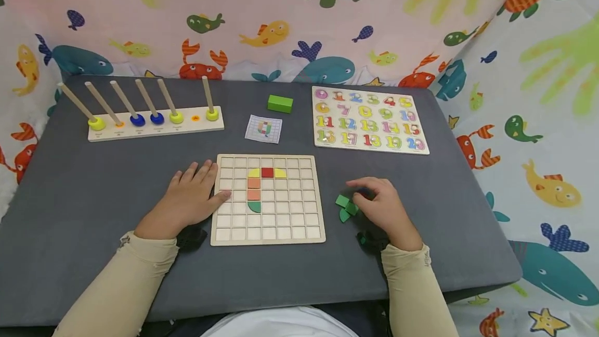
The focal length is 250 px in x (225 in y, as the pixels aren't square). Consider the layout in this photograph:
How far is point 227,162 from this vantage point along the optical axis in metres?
0.561

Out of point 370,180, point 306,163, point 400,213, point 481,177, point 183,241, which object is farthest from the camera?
point 481,177

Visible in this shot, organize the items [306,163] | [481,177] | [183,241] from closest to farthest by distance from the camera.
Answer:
[183,241] < [306,163] < [481,177]

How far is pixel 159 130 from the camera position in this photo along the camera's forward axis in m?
0.570

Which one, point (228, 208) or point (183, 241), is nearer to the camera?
point (183, 241)

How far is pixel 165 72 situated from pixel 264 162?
401mm

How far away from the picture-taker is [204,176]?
510mm

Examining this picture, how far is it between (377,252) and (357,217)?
8.4cm

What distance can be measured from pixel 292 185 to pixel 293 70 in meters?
0.374

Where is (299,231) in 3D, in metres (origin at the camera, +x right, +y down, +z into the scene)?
(0.000, 0.140, 0.501)

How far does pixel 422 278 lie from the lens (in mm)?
428

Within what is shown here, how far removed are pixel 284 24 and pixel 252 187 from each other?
1.370 feet

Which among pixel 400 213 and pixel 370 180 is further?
pixel 370 180

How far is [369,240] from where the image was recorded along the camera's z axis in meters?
0.494

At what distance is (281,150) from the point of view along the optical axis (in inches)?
23.58

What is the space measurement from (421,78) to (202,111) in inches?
25.34

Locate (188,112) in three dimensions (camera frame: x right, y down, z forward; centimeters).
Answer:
(-27.4, -15.3, 61.1)

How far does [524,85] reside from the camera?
0.566 metres

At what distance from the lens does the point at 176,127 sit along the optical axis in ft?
1.928

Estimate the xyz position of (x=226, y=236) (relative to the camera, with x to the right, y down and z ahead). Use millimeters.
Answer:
(-141, 145, 474)

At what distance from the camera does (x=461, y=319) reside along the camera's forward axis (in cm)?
65.1

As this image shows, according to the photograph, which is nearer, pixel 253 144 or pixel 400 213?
pixel 400 213

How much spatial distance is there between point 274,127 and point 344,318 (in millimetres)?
497
